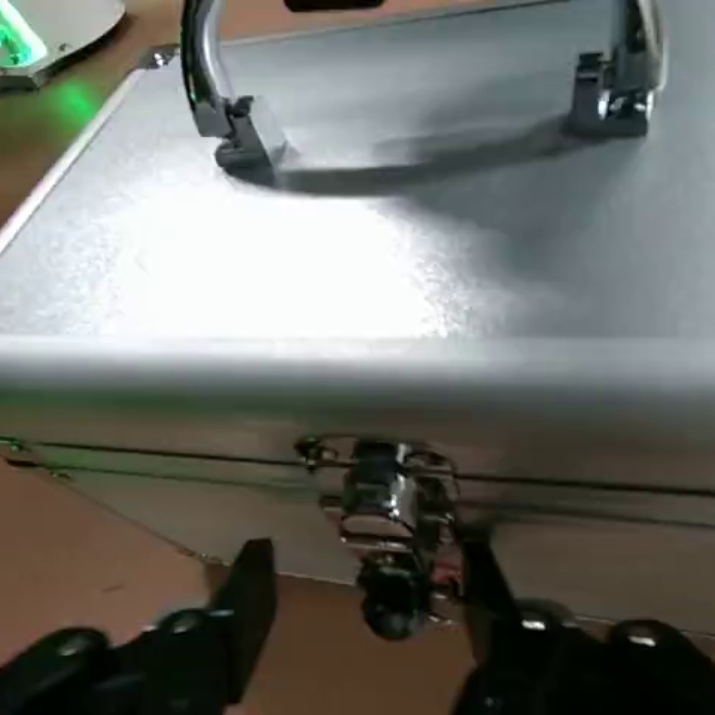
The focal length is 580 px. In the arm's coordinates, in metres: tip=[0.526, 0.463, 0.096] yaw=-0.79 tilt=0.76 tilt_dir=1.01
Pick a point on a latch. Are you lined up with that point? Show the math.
Latch: pixel (380, 499)
Where the gripper would land, going straight down: (371, 561)
Gap right in the picture ≈ 0.016 m
Gap up in the picture ≈ -0.004 m
Picture right, in the arm's axes = (cos(yaw), sin(yaw)) = (cos(-0.79), sin(-0.79)) = (0.704, -0.710)
Picture up, in the arm's axes = (-sin(yaw), cos(yaw)) = (0.710, 0.704)
Move = gap right × picture right + gap up × picture up = 0.016 × (0.704, -0.710) + (-0.004) × (0.710, 0.704) = (0.008, -0.014) m
Goal = tip + move = (0.526, 0.463) + (0.008, -0.014) = (0.534, 0.449) m
Distance to move = √(0.008² + (-0.014)²) = 0.016 m
Lined up (within 0.02 m)? 0.016 < 0.02, so yes
